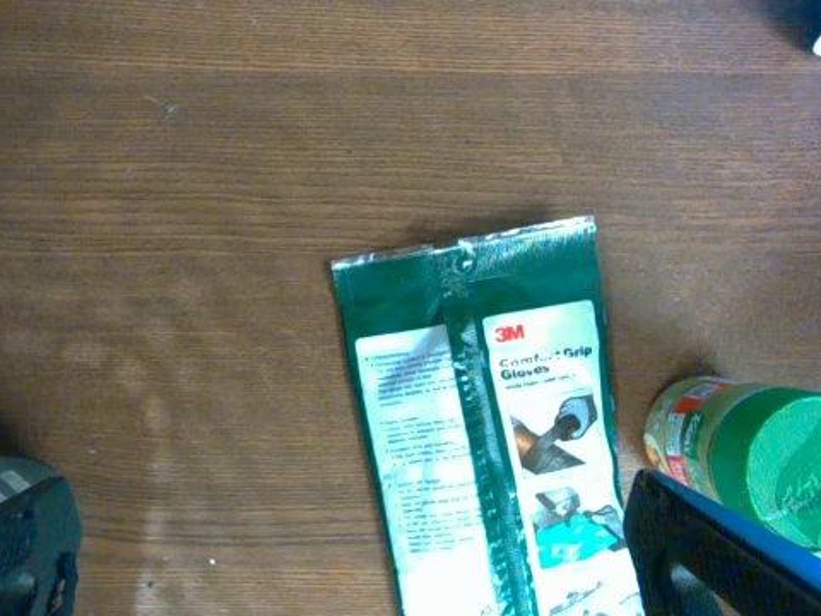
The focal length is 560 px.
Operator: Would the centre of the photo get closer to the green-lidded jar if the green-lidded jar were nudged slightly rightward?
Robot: no
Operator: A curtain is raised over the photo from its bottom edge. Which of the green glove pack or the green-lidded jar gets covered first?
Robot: the green-lidded jar
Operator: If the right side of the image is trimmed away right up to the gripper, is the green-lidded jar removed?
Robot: yes
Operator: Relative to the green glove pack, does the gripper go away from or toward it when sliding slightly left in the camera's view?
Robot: away from
